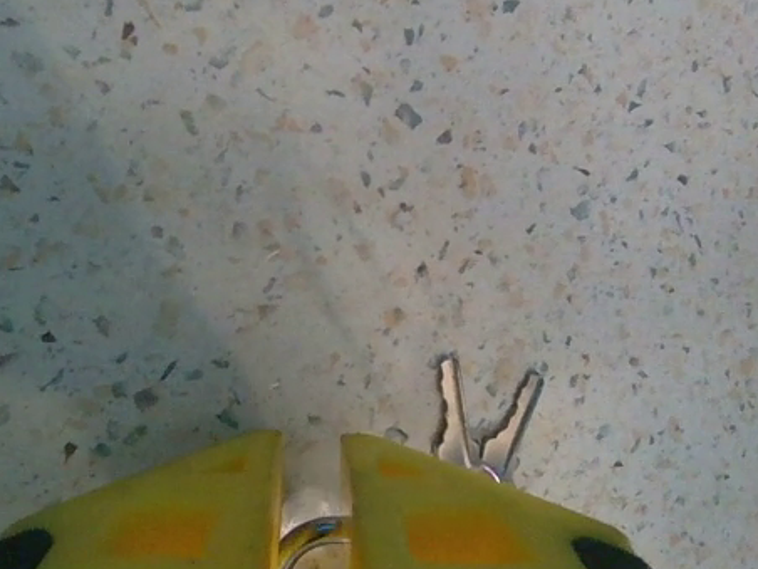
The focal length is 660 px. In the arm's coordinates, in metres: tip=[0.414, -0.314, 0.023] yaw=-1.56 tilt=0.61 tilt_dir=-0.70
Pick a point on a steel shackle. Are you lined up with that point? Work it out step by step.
Steel shackle: at (299, 564)
Going straight down, the gripper lands at: (290, 449)
Error right in the image ≈ 0.003 m
Error up in the image ≈ -0.019 m
Image right, in the arm's axes = (cos(yaw), sin(yaw)) = (cos(-1.56), sin(-1.56)) = (0.011, -1.000)
Image up, in the arm's axes = (-sin(yaw), cos(yaw)) = (1.000, 0.011)
Move = error right × image right + error up × image up = 0.003 × (0.011, -1.000) + (-0.019) × (1.000, 0.011) = (-0.019, -0.003) m
Goal = tip + move = (0.414, -0.314) + (-0.019, -0.003) = (0.395, -0.317) m
Length of the move = √((-0.019)² + (-0.003)²) = 0.019 m
Lined up (within 0.02 m)? 0.019 < 0.02, so yes
